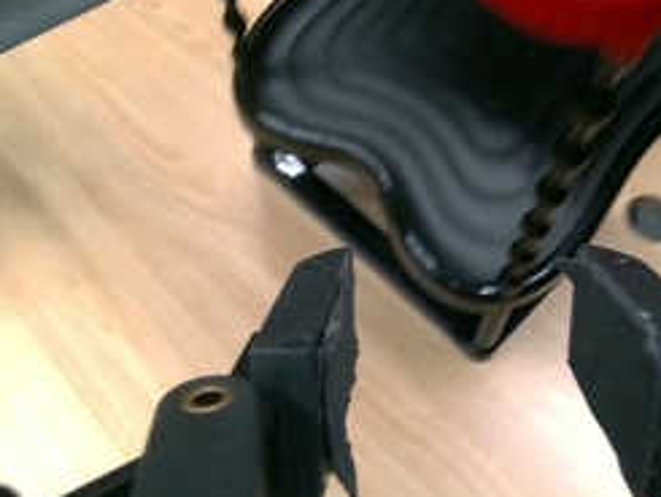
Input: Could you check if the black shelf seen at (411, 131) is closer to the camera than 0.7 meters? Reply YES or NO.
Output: YES.
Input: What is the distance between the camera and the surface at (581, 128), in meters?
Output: ~0.213 meters.
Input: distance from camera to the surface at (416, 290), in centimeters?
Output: ~44.8 centimeters.
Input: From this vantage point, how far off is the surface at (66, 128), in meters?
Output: ~0.557 meters.
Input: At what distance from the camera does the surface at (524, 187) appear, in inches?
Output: ~13.3 inches.
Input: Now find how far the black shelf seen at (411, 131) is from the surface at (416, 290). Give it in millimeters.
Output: ~140 millimeters.
